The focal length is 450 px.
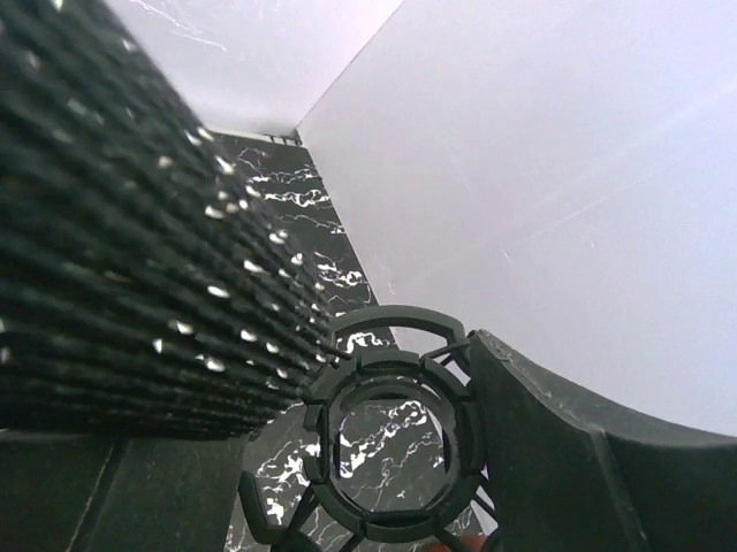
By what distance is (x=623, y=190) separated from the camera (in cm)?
54.5

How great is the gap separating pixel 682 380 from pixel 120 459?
619 mm

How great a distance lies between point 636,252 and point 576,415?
549mm

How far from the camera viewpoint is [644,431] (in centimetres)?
6.7

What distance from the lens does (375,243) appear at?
2.538ft

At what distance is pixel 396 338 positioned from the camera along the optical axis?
30.00 inches

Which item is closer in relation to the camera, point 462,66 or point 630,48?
point 630,48

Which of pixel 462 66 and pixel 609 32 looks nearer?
pixel 609 32

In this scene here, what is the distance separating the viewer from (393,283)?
2.488 ft

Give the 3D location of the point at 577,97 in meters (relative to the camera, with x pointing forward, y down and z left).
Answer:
(0.565, -0.232, -0.263)

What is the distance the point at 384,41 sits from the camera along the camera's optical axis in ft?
2.374

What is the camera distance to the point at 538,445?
0.085m

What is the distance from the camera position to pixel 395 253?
752 millimetres

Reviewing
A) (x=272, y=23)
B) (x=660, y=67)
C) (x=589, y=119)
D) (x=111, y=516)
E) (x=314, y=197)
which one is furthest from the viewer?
(x=314, y=197)

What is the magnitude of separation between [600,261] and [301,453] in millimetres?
440

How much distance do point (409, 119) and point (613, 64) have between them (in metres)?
0.289

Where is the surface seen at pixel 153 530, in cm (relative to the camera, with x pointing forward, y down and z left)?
(7.3, 4.1, 3.5)

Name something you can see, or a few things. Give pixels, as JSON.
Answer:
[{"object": "ring clip", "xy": [392, 442]}]
